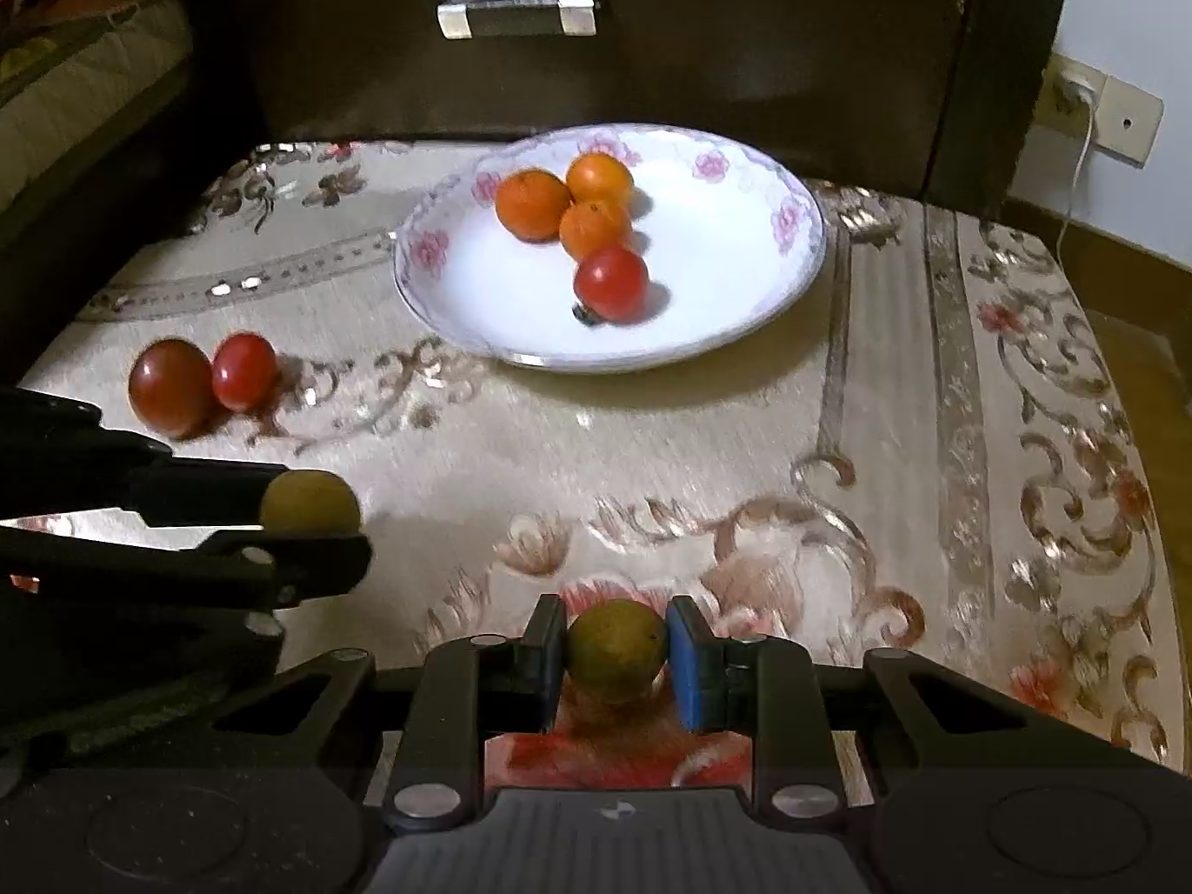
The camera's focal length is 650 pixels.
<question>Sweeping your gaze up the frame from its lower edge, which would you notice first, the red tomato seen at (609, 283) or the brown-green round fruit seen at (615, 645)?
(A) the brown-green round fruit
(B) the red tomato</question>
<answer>A</answer>
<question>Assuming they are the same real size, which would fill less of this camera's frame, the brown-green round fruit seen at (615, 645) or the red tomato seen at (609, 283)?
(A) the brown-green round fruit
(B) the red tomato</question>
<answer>B</answer>
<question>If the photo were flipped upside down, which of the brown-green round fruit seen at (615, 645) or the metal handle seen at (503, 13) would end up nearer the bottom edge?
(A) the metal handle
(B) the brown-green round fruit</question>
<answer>A</answer>
